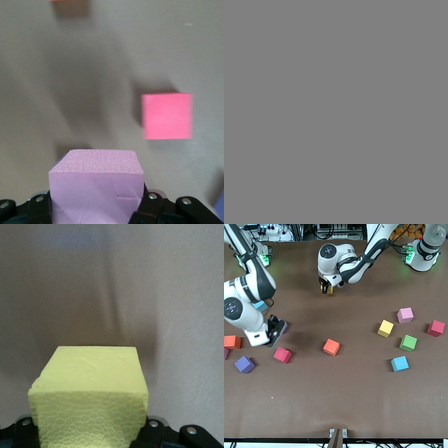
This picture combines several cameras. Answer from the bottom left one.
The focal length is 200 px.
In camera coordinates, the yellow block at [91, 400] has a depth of 10 centimeters.
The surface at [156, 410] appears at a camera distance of 17 centimeters.
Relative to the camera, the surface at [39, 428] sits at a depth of 10 centimeters.
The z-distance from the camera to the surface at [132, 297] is 15 centimeters.
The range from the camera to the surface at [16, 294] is 16 centimeters.
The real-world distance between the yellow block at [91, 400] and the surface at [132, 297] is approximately 8 centimeters.
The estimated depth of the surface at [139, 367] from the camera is 12 centimeters.
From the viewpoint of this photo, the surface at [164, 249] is 13 centimeters away.
